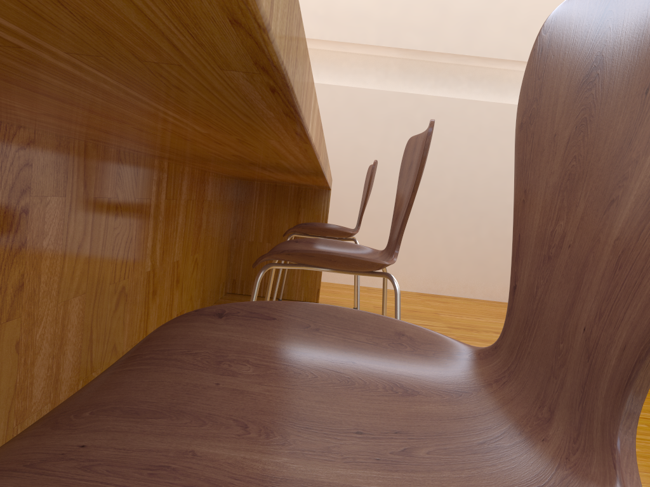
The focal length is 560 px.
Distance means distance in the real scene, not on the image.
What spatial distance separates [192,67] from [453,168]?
10.8ft

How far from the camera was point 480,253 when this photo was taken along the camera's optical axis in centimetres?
348

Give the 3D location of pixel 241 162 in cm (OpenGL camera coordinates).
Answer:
(-17, 17, -118)

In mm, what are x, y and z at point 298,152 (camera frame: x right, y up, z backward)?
(-36, 124, -763)

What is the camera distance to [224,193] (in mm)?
2417

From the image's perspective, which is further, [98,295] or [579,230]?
[98,295]

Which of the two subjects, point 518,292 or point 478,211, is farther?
point 478,211

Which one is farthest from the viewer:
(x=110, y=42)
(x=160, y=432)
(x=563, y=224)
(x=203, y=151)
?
(x=203, y=151)

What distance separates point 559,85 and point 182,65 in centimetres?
30

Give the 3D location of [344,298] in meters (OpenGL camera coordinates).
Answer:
(0.10, -0.29, -2.96)

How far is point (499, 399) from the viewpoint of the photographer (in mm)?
372

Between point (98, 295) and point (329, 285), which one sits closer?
point (98, 295)

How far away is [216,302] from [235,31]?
7.71 feet

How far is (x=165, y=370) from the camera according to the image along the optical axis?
40 cm

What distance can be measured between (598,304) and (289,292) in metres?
2.48

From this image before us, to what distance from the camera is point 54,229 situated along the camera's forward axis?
38.7 inches

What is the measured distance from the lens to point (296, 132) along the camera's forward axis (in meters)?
0.53

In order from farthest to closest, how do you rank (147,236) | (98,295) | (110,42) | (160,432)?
(147,236) > (98,295) > (160,432) > (110,42)

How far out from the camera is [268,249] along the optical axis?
8.96ft

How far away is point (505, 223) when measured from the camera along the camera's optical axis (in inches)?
136

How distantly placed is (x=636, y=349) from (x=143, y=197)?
4.31 feet

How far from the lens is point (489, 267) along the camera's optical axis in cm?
348

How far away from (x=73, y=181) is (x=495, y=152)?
9.39 ft
